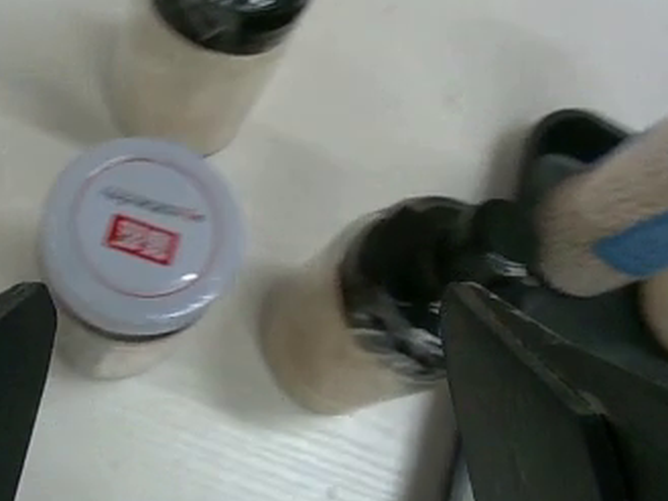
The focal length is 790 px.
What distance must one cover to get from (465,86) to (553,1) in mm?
96

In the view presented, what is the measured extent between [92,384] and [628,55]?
0.366 meters

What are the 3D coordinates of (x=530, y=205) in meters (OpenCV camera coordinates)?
(0.100, -0.023, 0.411)

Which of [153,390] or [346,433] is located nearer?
[153,390]

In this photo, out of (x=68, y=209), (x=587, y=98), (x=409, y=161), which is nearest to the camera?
(x=68, y=209)

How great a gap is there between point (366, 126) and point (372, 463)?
161 mm

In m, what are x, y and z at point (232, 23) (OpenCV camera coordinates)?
(-0.034, -0.076, 0.259)

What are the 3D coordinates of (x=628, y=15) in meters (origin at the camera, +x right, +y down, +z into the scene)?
(0.181, -0.146, 0.496)

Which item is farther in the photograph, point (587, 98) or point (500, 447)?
point (587, 98)

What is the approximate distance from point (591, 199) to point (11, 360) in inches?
11.78

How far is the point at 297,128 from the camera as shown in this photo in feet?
1.249

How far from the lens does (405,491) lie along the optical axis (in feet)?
1.137

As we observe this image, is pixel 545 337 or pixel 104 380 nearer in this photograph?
pixel 545 337

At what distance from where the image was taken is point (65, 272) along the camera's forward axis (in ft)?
0.734

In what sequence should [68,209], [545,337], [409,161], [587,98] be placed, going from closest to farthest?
[545,337] < [68,209] < [409,161] < [587,98]

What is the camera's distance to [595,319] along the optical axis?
413 millimetres

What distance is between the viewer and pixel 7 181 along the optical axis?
1.046 ft

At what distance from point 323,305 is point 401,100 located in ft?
0.555

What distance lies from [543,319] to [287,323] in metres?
0.150

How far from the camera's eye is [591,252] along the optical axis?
376 mm

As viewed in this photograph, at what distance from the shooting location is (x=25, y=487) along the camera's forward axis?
0.947 ft

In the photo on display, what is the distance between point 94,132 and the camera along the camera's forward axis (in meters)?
0.340

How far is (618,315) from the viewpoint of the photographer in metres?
0.420
